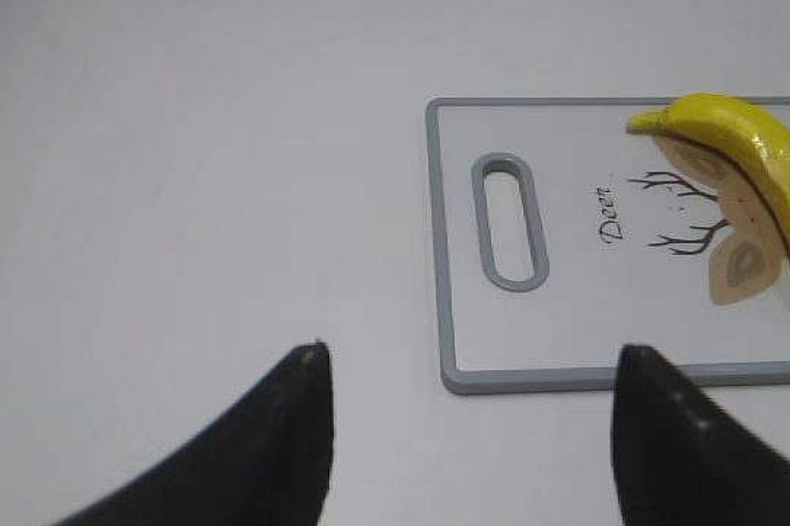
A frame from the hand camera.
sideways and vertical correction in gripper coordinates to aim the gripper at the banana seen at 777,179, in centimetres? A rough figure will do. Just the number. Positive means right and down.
[+19, +7]

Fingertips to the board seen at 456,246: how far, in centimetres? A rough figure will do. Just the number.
31

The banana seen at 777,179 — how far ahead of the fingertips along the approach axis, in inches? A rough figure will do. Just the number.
13

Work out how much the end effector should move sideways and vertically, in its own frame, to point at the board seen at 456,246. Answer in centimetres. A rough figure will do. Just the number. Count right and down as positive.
[-1, +10]

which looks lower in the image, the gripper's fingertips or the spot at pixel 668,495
the spot at pixel 668,495

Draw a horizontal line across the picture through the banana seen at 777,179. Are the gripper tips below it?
yes

